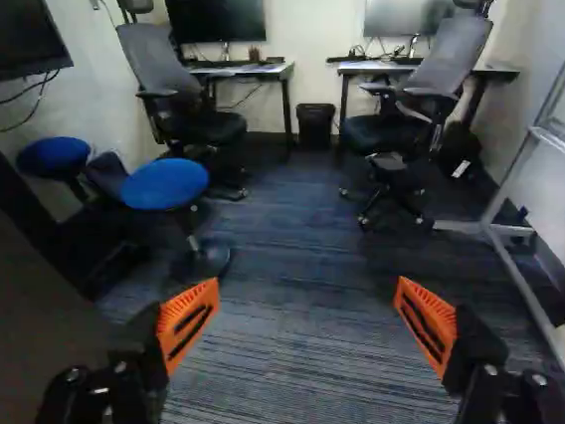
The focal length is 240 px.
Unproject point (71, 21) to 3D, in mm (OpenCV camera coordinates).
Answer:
(-1272, -1147, 1558)

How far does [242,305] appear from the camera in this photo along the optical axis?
1.108 metres

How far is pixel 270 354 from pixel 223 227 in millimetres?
880

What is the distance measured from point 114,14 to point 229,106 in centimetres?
108.5

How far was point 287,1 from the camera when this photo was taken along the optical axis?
199.8 centimetres

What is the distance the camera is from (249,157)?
241.6 centimetres

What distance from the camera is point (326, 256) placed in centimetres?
129.9

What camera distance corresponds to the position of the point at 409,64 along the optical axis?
177.9cm

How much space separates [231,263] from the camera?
1320mm

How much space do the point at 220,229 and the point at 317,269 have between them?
702mm

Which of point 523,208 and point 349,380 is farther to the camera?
point 523,208

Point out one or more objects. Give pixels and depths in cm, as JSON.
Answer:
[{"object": "bin", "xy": [316, 124], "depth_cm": 229.4}]

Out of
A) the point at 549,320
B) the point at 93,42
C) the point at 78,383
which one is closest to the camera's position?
the point at 78,383

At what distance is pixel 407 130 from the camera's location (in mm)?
1257

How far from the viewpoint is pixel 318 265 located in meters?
1.253

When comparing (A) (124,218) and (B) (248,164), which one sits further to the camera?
(B) (248,164)

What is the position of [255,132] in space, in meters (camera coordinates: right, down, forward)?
(-0.300, -0.879, 2.763)

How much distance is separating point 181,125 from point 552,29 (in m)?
2.215
